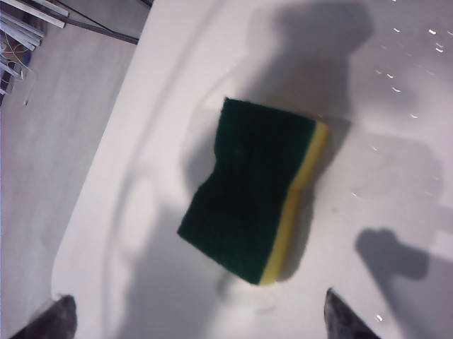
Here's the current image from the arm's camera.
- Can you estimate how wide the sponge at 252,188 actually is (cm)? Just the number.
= 6.3
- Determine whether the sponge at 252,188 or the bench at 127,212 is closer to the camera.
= sponge
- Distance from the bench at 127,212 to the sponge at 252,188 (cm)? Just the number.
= 16.5
